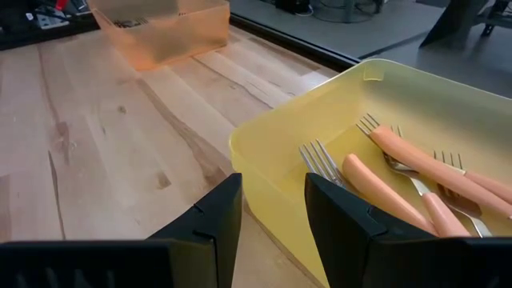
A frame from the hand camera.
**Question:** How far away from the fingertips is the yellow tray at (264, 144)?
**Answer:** about 3.6 in

